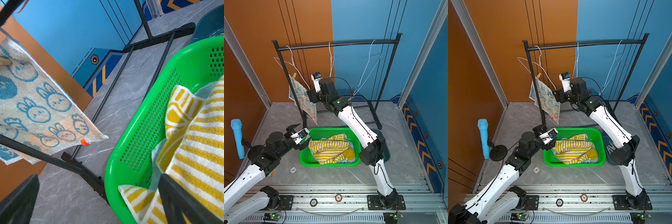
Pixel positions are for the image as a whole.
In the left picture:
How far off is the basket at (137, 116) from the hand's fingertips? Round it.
Distance is 8 inches.

